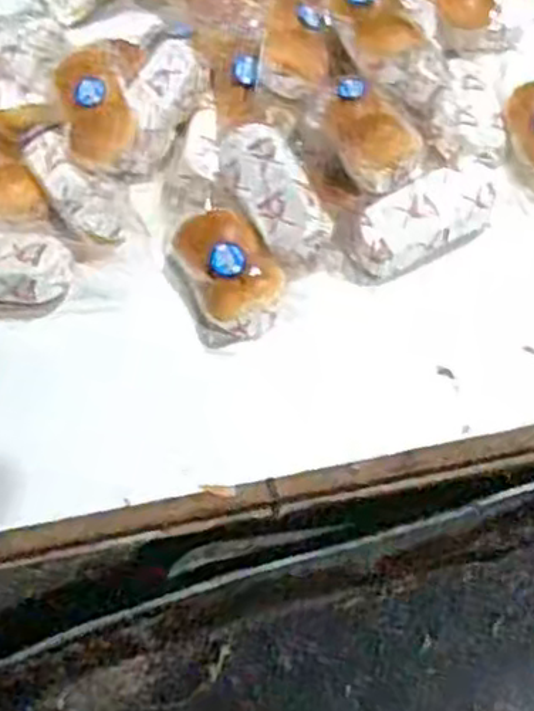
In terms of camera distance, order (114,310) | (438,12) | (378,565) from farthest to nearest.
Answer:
(438,12) > (114,310) > (378,565)

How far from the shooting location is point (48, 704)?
722mm

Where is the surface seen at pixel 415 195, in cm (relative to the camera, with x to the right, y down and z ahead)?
(13.3, -14.4, 78.6)

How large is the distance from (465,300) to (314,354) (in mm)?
140

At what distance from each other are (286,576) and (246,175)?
0.354 metres

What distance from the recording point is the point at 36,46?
0.988 metres

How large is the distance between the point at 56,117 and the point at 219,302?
26.8cm

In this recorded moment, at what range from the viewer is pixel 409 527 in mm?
728

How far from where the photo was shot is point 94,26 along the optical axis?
1.067m

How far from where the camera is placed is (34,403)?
2.529ft

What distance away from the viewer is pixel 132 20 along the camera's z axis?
1.072m

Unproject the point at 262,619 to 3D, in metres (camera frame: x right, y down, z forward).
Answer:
(-0.002, 0.210, 0.739)

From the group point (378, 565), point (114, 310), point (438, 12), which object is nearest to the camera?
point (378, 565)

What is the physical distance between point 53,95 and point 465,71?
1.378 ft

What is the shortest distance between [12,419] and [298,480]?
25.2cm

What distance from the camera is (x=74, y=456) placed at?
74.7 cm

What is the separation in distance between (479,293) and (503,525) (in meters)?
0.198

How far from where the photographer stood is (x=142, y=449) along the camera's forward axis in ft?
2.451

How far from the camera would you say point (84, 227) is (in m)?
0.844

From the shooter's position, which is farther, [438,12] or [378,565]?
[438,12]

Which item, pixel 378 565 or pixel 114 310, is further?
pixel 114 310

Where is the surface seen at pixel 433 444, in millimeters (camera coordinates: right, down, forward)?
(130, 68, 692)
